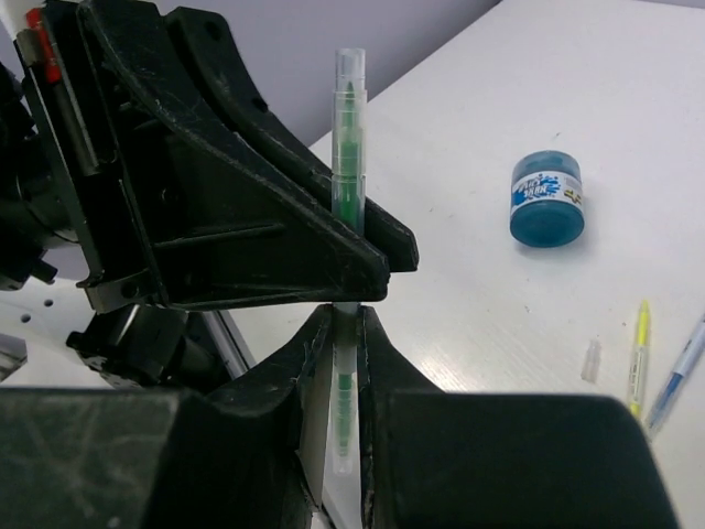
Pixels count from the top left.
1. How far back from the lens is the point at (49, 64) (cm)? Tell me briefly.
Close to 13.0 cm.
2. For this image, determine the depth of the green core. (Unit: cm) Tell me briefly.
Roughly 11.9 cm.
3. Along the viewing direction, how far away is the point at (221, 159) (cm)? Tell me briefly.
The depth is 12.7 cm.
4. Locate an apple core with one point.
I don't see any apple core in this image.
